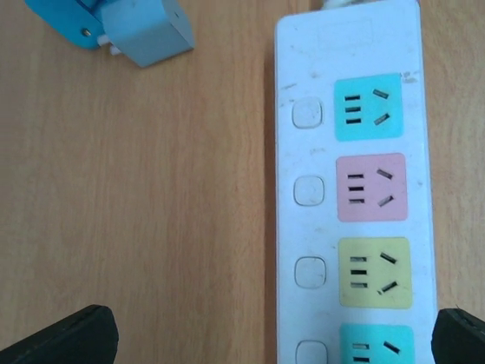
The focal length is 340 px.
What horizontal-and-vertical displacement aligns the gripper with the plug at [150, 30]?
Answer: 79 mm to the left and 78 mm up in the gripper frame.
350 mm forward along the gripper axis — would that still leave it short of the plug at [150, 30]? True or false?
Answer: False
